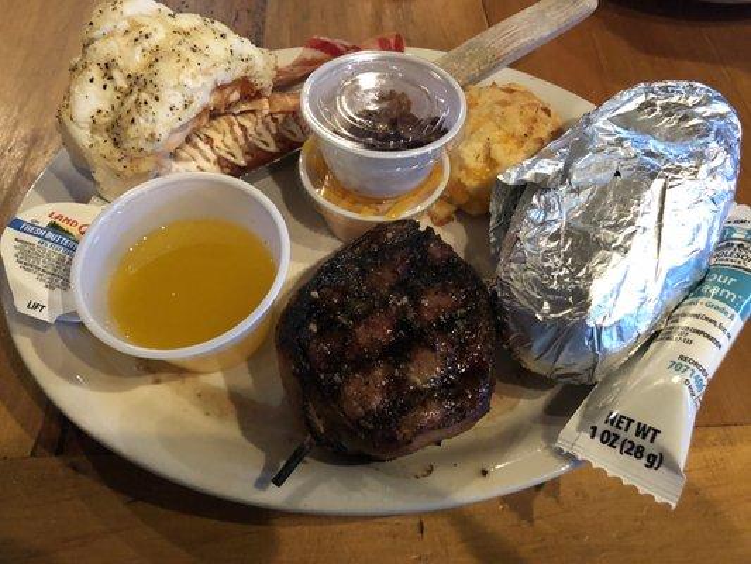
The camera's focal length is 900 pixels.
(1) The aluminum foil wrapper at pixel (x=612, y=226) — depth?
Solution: 27.6 cm
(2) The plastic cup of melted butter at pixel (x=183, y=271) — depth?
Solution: 29.6 cm
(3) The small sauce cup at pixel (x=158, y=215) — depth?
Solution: 30.3 cm
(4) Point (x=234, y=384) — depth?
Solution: 29.3 cm
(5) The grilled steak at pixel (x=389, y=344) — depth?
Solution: 26.4 cm
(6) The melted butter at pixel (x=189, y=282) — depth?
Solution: 29.4 cm
